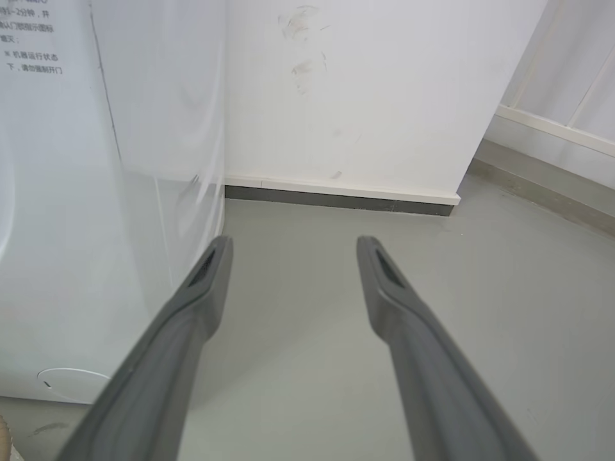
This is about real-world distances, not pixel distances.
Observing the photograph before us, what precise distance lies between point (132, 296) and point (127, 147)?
0.14m

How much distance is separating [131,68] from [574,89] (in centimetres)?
154.2

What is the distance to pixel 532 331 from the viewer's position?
0.68 meters

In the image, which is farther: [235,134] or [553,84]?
[553,84]

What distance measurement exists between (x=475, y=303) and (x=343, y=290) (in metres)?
0.30

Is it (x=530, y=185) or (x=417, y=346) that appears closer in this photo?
(x=417, y=346)

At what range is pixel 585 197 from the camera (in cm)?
111.0

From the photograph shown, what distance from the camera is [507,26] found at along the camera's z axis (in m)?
0.70

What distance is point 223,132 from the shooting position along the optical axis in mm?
740

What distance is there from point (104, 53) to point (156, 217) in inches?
5.86

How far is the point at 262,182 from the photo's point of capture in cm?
88.2

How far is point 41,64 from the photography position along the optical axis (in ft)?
0.52

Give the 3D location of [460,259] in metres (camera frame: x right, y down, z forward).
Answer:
(0.396, 0.076, 0.841)

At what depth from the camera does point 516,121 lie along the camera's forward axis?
1287 mm

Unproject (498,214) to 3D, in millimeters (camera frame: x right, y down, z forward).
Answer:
(613, -51, 1043)

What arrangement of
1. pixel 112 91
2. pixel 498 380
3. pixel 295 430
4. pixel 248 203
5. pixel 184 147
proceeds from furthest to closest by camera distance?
pixel 248 203
pixel 498 380
pixel 295 430
pixel 184 147
pixel 112 91

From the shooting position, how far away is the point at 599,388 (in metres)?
0.59

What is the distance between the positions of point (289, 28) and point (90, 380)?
74.0cm

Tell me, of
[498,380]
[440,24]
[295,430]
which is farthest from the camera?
[440,24]

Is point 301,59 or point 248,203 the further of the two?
point 248,203

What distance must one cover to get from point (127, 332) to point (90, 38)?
271 millimetres

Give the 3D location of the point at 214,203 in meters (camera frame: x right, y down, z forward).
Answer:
(-0.196, -0.056, 0.654)

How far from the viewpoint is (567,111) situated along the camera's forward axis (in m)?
1.22
